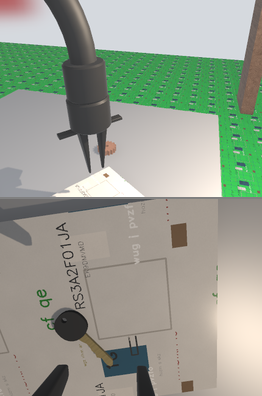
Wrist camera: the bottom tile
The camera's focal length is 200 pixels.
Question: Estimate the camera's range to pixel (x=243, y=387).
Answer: I'd estimate 18.0 centimeters.

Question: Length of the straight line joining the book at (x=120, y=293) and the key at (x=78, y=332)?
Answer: Best guess: 4.0 centimeters.

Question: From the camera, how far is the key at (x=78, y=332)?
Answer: Its depth is about 14.0 centimeters.

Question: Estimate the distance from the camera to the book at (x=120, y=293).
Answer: Its depth is about 13.5 centimeters.

